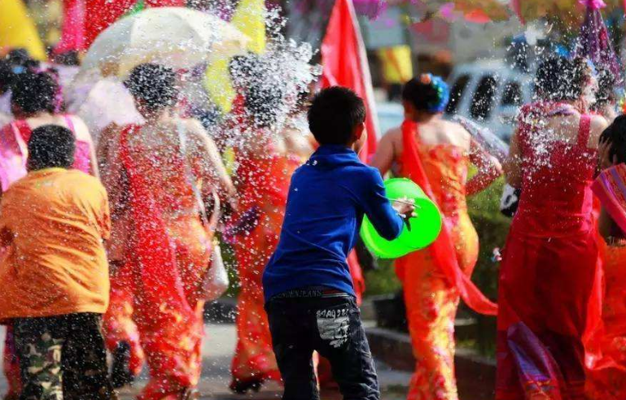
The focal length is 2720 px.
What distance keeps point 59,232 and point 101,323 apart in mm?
540

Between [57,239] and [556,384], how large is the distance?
8.25ft

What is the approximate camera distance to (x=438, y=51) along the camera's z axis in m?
51.4

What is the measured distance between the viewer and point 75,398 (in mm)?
11700

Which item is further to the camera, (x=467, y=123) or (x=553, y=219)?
(x=467, y=123)

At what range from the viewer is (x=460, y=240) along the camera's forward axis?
14.8m

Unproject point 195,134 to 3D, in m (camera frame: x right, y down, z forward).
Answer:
(-0.60, -0.34, 13.92)

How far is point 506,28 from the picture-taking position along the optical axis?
29.3 meters

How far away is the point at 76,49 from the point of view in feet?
52.3

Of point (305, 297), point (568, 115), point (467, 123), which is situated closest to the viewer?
point (305, 297)

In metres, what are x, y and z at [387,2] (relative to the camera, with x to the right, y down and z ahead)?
(1.02, -2.68, 37.02)

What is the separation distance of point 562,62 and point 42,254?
2975 mm

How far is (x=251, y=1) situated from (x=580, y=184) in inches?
168

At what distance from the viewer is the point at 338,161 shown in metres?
10.2

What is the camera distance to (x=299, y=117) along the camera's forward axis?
51.4ft

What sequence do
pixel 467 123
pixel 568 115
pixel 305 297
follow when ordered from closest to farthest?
pixel 305 297, pixel 568 115, pixel 467 123

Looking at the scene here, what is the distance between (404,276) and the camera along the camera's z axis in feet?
48.9

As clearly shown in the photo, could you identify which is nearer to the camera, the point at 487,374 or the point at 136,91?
the point at 136,91

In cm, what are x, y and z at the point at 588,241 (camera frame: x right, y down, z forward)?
(130, 19, 1289)

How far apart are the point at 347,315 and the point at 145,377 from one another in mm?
7876

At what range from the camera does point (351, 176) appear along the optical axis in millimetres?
10119

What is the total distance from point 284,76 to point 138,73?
1173 mm

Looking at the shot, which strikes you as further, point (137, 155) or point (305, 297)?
point (137, 155)
